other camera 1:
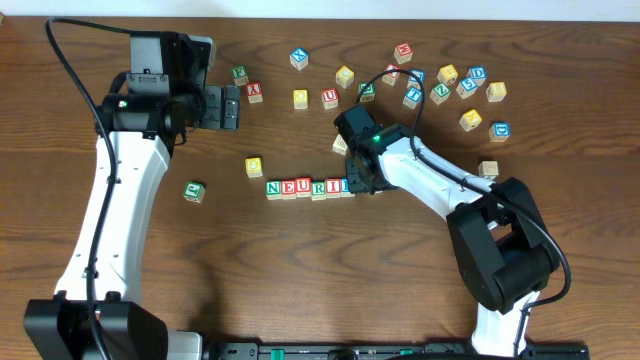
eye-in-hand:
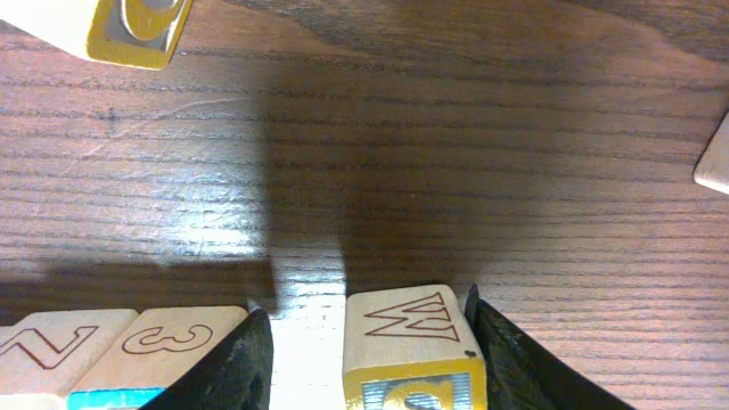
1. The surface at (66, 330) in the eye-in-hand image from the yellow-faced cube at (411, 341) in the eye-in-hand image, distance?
Estimated: 8.6 cm.
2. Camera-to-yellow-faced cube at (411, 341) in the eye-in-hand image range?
The yellow-faced cube at (411, 341) in the eye-in-hand image sits about 8.2 cm away.
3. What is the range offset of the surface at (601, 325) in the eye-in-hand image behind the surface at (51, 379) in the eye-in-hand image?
Estimated 3.2 cm.
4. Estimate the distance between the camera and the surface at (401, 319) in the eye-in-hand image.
Close to 9.0 cm.
